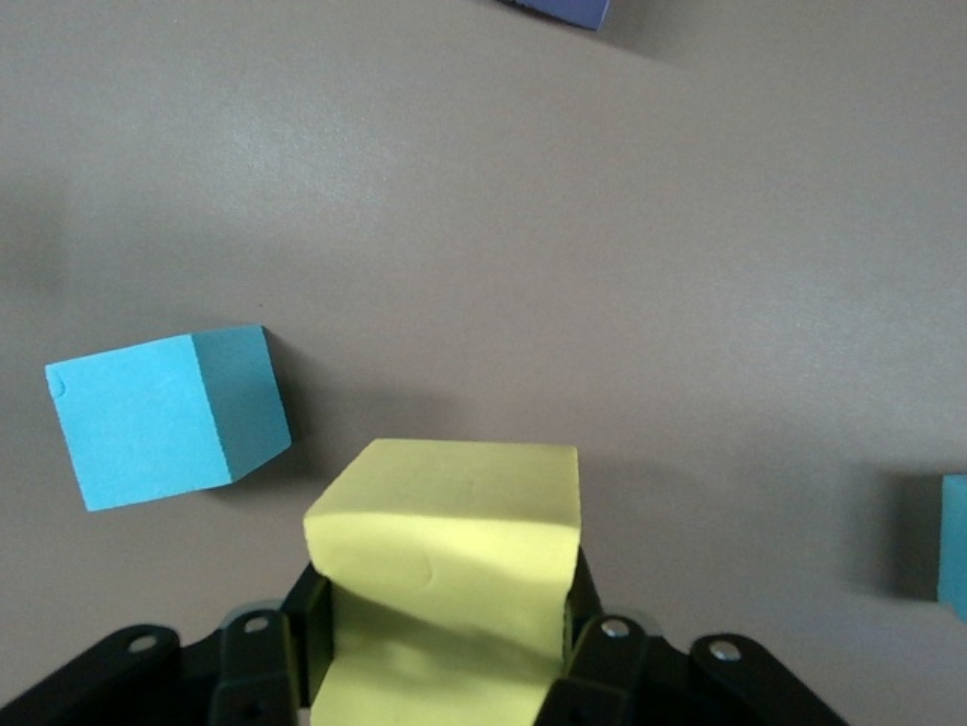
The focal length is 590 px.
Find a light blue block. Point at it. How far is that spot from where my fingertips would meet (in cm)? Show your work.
Where the fingertips would meet: pixel (451, 591), depth ≈ 16.4 cm
Light blue block: pixel (166, 415), depth ≈ 22.0 cm
Ahead = object depth - fingertip depth = 22.0 - 16.4 = 5.6 cm
Right of the fingertips ≈ -11.1 cm
Down from the fingertips ≈ -4.5 cm
Distance = √(ahead² + right² + down²) = √(5.6² + (-11.1)² + (-4.5)²) = 13.2 cm
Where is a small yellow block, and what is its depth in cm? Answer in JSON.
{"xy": [446, 530], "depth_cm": 12.7}
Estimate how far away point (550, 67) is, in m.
0.25
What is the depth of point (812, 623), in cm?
27.4
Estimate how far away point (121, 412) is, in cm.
22.1
